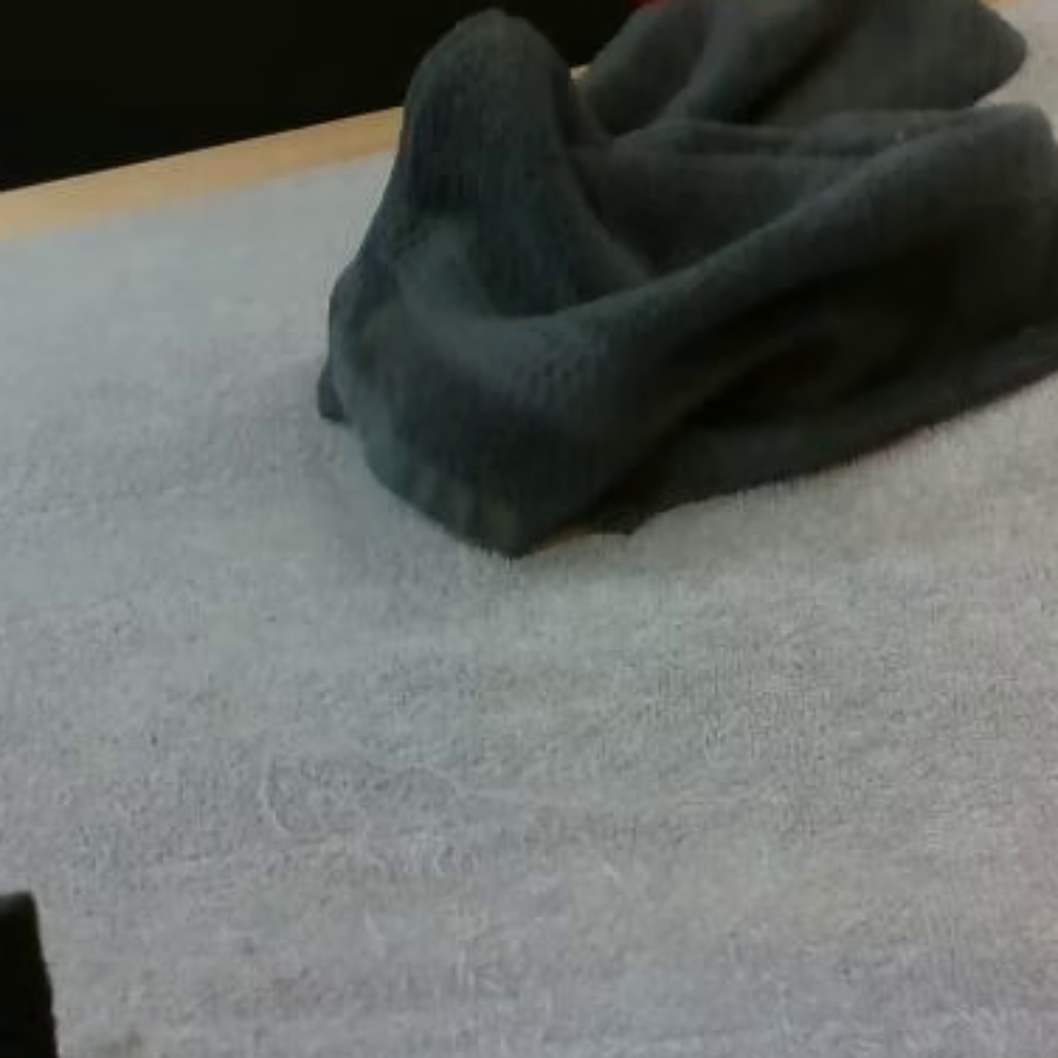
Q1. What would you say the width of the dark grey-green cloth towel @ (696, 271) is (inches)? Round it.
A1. 9 inches

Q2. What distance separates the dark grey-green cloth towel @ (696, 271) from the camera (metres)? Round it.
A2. 0.47 metres

